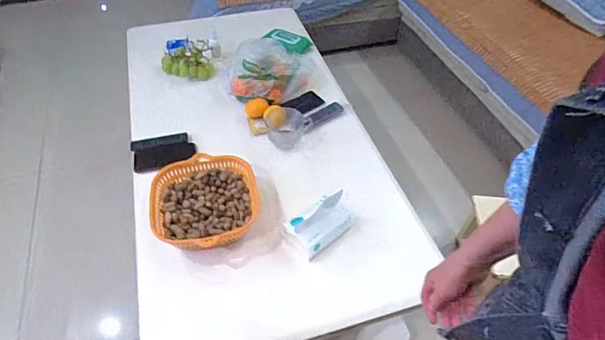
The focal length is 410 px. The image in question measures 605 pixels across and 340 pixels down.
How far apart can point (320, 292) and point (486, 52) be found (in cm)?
120.0

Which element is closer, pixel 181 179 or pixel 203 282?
pixel 203 282

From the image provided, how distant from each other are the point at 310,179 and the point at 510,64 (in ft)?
3.186

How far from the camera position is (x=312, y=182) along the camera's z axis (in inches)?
40.80

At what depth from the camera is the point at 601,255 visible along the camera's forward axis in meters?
0.197

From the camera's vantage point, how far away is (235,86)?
122.2cm

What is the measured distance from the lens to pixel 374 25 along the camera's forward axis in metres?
2.006

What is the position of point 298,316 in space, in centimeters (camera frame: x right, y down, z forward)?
(-0.8, 29.3, 82.6)

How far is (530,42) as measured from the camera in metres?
1.561

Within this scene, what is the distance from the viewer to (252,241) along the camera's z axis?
0.922 metres

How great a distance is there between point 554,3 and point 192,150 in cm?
152.3

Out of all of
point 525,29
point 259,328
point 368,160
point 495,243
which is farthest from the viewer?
point 525,29

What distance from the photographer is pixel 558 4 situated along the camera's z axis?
1.638 metres

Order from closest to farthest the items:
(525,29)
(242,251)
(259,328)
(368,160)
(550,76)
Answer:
(259,328), (242,251), (368,160), (550,76), (525,29)

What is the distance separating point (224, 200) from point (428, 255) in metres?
0.470

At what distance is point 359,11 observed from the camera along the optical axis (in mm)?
1934

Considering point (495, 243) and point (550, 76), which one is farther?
point (550, 76)

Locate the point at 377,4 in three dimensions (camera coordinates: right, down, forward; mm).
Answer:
(353, -785, 1957)

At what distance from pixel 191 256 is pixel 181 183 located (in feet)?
0.565

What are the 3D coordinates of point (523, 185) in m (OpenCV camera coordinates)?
(0.240, 0.016, 0.449)

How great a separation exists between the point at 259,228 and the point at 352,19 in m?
1.354

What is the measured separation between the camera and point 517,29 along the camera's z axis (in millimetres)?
1608

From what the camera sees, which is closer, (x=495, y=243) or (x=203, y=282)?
(x=495, y=243)
